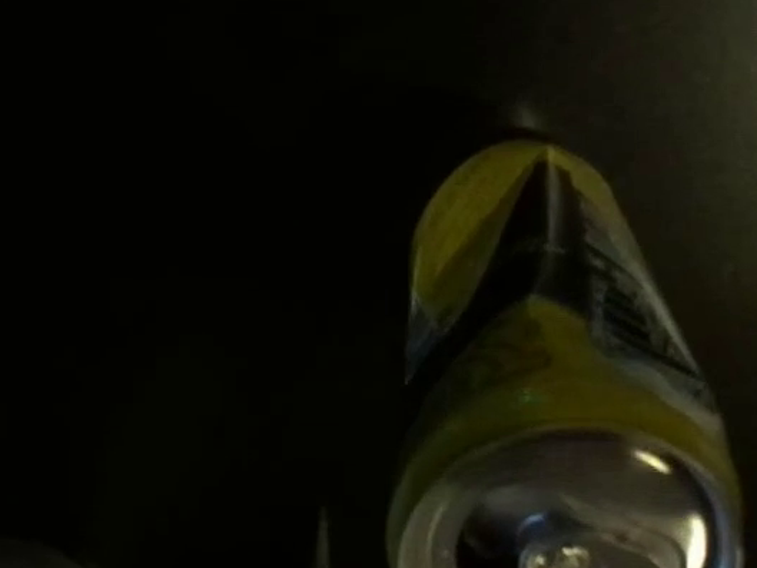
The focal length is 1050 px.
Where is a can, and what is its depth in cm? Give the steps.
Position in the image: (563, 510)
Edge pixels: (411, 405), (723, 432)
Size in pixels = √((723 - 411)² + (432 - 405)²) = 313 px
Real size ≈ 5.2 cm
Distance = focal length × real size / size in pixels = 1050 × 5.2 / 313 = 17.4 cm
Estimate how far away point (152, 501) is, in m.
0.326
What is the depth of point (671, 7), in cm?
25.7
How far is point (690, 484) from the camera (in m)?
0.159
